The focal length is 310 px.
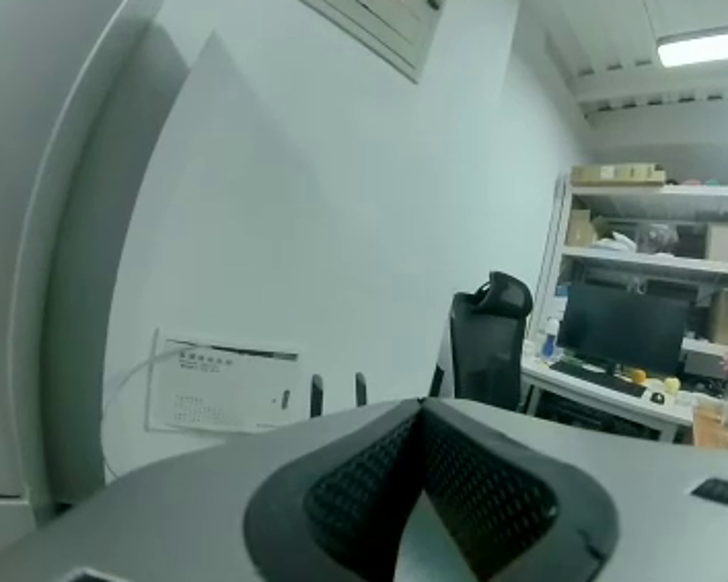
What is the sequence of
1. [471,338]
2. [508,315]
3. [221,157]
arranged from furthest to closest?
[508,315] → [471,338] → [221,157]

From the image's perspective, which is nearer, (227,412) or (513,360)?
(227,412)

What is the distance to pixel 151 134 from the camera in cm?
50.2

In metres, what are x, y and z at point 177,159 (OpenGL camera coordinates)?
(-0.364, 0.236, -0.532)

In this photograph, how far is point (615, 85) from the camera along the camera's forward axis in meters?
1.505

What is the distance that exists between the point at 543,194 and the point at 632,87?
3.903ft

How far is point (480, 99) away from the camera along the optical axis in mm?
909

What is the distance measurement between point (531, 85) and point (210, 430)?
85.28 inches

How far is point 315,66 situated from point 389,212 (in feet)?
1.356

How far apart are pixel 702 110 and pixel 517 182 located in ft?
6.488

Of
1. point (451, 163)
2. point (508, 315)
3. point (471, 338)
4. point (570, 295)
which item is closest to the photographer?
point (451, 163)

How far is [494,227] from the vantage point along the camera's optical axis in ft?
4.681

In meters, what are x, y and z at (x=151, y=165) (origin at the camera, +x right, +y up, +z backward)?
(-0.407, 0.216, -0.510)

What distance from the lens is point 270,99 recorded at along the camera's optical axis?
0.586 m

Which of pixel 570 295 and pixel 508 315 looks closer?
pixel 508 315

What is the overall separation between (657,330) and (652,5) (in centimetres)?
193.1

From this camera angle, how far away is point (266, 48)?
1.788 feet

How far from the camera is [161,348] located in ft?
1.958

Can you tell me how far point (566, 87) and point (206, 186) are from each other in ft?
8.169

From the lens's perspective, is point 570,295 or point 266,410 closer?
point 266,410

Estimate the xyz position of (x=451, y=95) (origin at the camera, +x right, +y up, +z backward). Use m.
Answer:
(0.263, 0.624, -0.837)

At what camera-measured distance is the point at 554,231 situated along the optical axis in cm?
177.7

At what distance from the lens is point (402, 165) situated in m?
0.803
